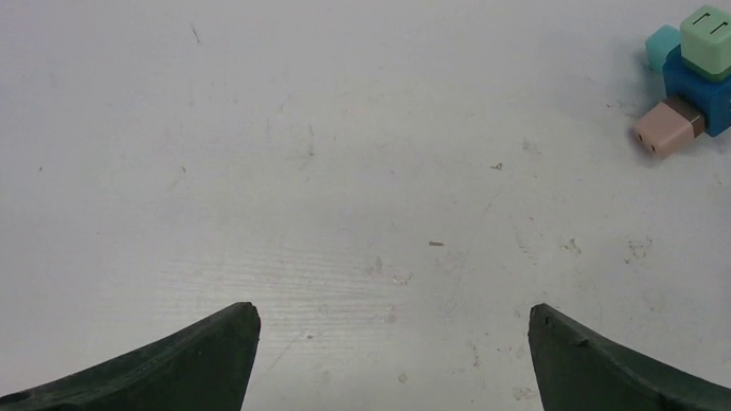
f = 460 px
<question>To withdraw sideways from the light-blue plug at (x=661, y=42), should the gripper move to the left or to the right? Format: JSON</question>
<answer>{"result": "left"}</answer>
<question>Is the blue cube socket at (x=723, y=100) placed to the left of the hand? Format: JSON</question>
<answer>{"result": false}</answer>
